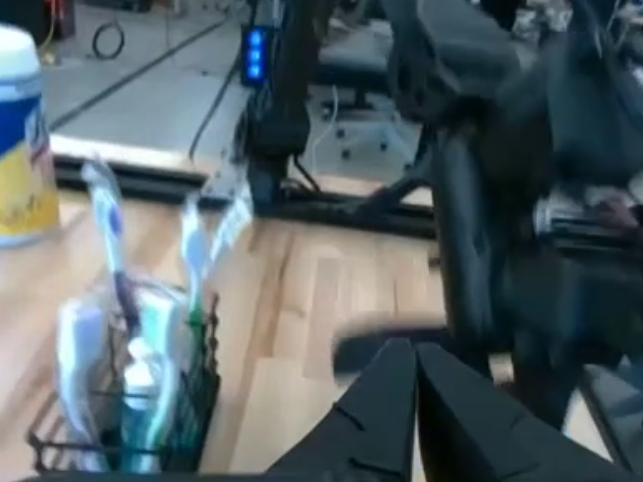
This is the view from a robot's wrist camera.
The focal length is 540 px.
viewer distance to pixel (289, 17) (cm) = 54.9
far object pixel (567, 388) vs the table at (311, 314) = table at (311, 314)
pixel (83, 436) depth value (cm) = 28.5
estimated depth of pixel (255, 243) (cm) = 69.2
